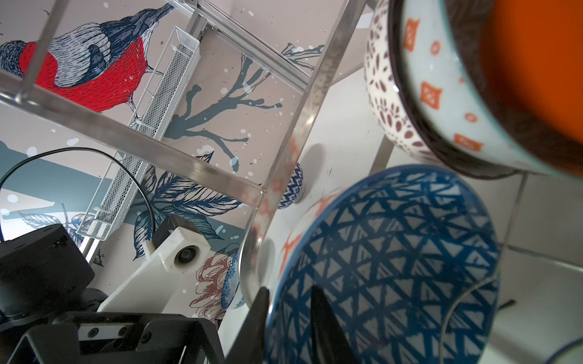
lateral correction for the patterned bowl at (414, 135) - right
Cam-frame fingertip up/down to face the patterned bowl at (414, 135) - up
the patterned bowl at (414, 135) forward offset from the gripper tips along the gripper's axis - 24 mm
